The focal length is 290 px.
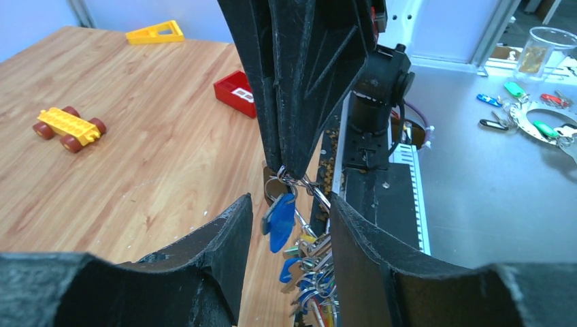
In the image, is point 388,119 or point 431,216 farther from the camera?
point 388,119

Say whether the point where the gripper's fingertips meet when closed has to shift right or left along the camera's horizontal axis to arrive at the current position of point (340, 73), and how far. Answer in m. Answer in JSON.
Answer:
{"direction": "right", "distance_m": 0.027}

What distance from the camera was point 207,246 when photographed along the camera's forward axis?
8.3 centimetres

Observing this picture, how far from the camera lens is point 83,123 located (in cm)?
45.7

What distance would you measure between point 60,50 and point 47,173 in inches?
16.12

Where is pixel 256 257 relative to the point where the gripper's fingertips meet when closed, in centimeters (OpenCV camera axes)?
(-4.3, 9.0, 20.0)

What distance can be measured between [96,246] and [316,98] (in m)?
0.347

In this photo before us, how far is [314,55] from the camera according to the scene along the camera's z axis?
0.139 m

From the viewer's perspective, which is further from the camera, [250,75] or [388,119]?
[388,119]

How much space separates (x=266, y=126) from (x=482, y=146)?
489 mm

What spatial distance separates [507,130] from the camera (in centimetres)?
52.6

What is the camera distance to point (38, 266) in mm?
32

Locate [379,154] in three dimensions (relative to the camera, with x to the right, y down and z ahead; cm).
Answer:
(13.4, -1.8, 46.0)

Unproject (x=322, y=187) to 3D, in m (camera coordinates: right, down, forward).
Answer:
(0.042, 0.031, 0.435)

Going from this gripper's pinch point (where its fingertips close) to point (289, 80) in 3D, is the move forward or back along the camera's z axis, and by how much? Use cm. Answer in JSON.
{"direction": "back", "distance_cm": 2.5}

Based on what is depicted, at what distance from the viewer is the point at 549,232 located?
1.258ft

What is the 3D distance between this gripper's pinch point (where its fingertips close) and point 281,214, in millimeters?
11

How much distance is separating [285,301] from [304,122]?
0.244 meters

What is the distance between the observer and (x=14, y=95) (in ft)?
1.796

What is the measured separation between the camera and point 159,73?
614mm

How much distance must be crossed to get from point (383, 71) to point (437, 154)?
17.6 cm

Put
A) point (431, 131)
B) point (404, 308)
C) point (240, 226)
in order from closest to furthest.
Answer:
1. point (404, 308)
2. point (240, 226)
3. point (431, 131)

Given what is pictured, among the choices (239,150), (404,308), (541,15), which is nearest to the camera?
(404,308)

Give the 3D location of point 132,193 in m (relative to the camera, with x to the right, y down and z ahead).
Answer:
(-0.223, 0.038, 0.404)

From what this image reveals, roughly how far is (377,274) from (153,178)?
1.386 feet

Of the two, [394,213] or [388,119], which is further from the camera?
[388,119]

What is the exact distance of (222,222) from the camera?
0.344 feet
